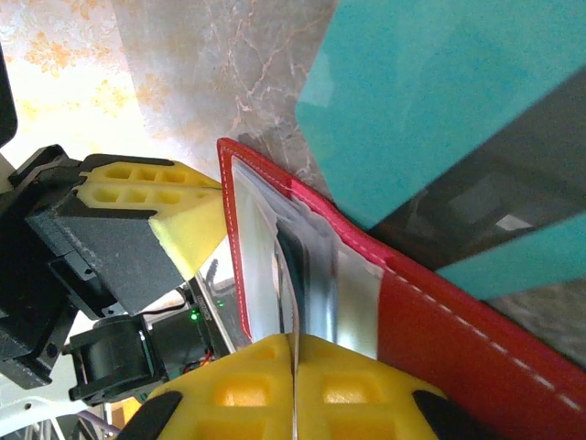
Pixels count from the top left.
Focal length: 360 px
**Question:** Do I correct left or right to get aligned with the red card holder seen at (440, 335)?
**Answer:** right

